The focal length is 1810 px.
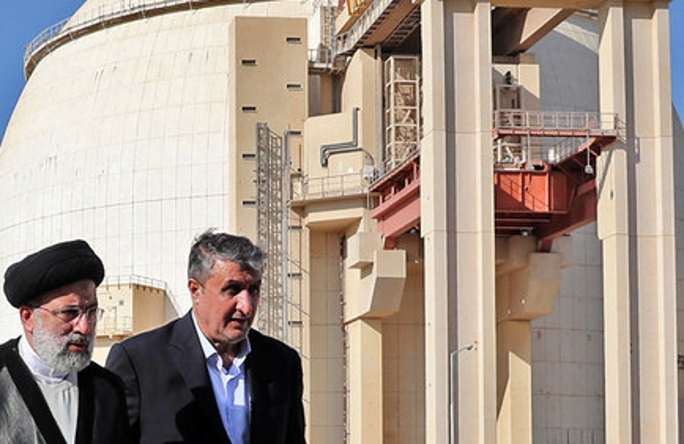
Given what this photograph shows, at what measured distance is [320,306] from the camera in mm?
64528

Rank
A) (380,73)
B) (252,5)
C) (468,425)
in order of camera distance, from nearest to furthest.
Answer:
(468,425) → (380,73) → (252,5)

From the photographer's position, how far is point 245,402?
358 inches

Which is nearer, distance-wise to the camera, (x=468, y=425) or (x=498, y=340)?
(x=468, y=425)

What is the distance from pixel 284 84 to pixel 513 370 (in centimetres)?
1344

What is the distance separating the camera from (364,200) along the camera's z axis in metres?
61.5

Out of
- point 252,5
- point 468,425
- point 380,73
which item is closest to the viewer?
point 468,425

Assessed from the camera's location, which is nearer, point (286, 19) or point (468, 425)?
point (468, 425)

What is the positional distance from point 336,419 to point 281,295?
16.0 feet

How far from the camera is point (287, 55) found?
65783 mm

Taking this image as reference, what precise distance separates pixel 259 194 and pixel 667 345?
18.3m

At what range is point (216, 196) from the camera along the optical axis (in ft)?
229

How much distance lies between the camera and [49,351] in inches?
297

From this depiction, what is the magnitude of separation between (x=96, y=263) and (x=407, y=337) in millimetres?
57012

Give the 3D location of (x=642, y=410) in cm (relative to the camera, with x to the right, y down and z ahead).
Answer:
(829, 520, 5042)

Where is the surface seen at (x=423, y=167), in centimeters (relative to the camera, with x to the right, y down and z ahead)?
(230, -154, 5138)

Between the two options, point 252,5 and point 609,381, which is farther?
point 252,5

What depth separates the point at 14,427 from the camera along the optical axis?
7.40m

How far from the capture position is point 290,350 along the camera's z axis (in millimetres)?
9437

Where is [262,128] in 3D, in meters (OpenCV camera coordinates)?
(-2.85, -3.36, 64.83)

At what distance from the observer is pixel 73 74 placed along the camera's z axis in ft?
253

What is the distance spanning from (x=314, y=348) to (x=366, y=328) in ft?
13.8

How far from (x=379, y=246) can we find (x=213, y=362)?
49.6 metres
